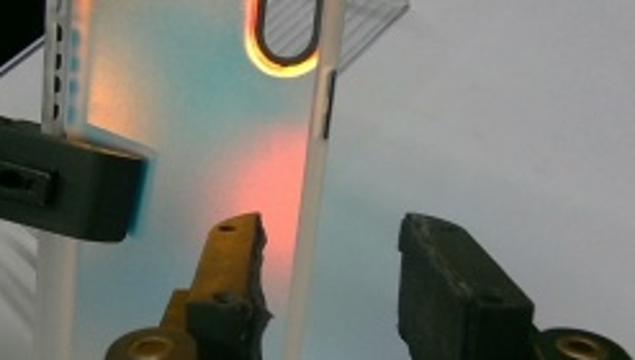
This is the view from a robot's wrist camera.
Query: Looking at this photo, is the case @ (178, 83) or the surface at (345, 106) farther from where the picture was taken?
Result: surface at (345, 106)
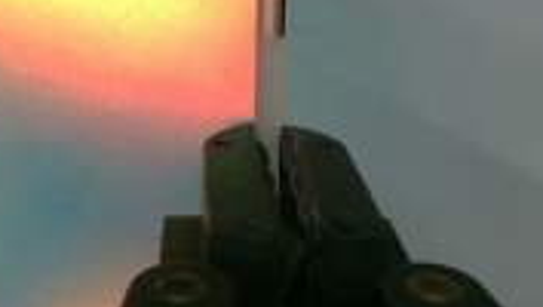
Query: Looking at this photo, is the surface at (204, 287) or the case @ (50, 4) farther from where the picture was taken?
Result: case @ (50, 4)
